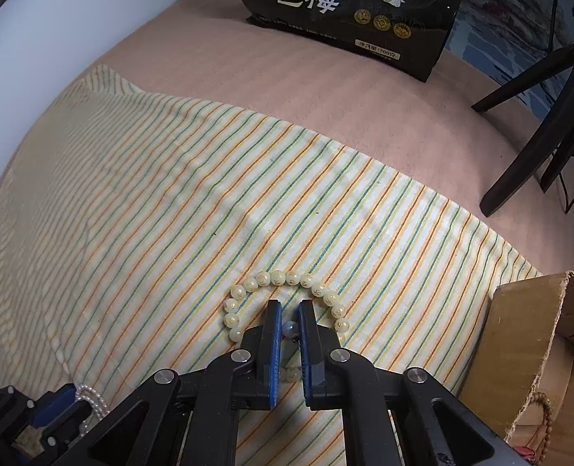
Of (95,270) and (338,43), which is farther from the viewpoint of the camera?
(338,43)

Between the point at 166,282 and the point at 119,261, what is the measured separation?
0.129 ft

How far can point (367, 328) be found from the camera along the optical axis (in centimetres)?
11.5

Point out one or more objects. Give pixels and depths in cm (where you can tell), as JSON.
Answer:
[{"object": "cream bead bracelet", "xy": [291, 276]}, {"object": "cardboard box", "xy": [536, 337]}, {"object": "pink bed", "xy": [255, 79], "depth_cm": 18.2}, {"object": "brown bead string", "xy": [545, 414]}, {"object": "grey-blue bead", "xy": [289, 329], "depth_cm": 10.9}]

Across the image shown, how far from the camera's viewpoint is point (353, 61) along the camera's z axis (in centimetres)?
19.3

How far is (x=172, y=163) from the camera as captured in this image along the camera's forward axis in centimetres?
15.1

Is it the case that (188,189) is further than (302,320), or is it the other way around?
(188,189)

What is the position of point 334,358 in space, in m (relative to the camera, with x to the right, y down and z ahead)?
(0.016, 0.041, 0.074)

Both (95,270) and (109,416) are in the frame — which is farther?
(95,270)

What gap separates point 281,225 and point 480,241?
0.129m

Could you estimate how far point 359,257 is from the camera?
12.7 centimetres

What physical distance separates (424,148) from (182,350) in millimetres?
204

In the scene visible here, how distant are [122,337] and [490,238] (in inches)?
9.52

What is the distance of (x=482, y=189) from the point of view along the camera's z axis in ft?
0.480

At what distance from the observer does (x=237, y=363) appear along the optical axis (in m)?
0.072

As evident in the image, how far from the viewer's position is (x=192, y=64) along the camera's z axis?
0.643 feet

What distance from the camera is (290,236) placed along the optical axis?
0.132m

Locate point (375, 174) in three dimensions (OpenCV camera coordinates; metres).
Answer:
(0.054, -0.036, 0.142)
